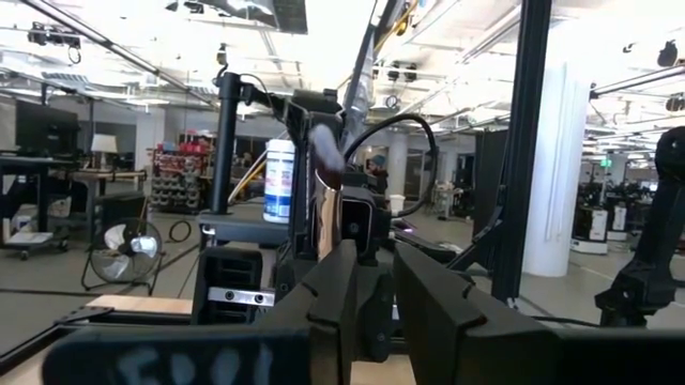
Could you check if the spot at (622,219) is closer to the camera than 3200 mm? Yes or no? no
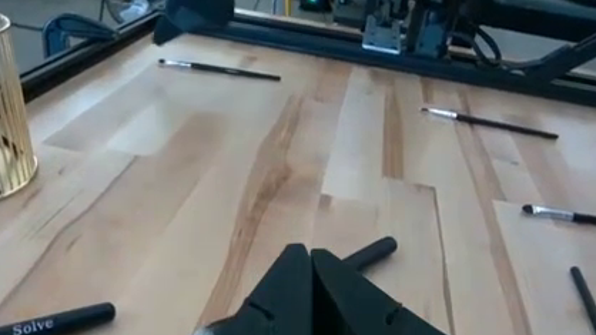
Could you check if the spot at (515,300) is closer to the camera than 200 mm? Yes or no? no
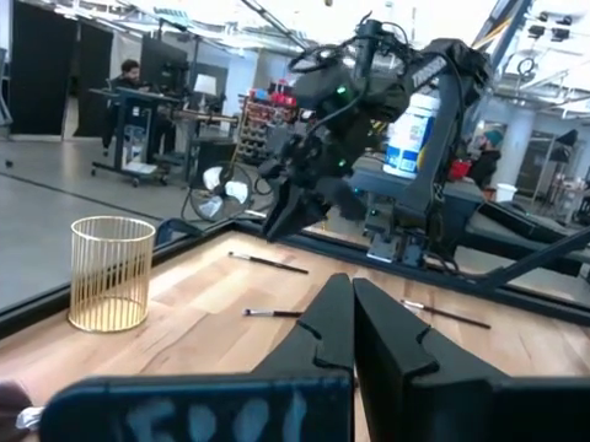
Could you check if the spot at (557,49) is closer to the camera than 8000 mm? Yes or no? yes
